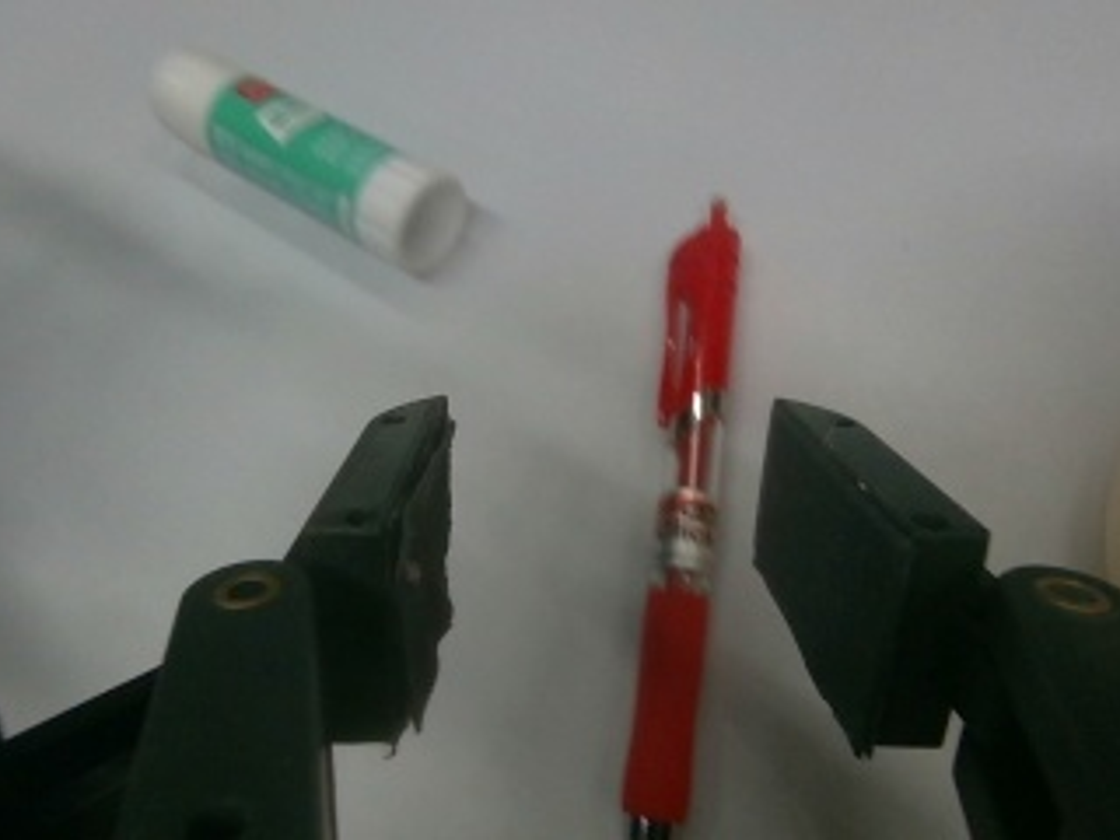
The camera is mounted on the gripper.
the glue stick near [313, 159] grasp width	2.5 cm.
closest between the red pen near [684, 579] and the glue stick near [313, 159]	The red pen.
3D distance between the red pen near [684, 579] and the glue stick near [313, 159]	13.1 cm.
